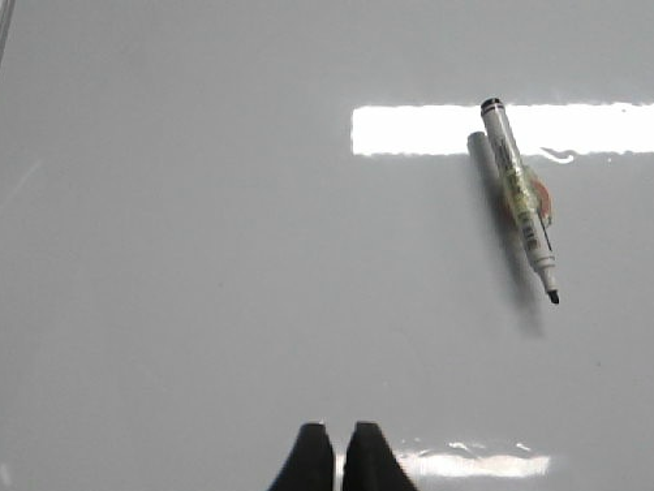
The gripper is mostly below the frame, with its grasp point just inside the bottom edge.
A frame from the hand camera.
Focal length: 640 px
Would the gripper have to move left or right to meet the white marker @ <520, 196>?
right
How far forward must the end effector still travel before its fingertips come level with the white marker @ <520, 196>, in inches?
11.1
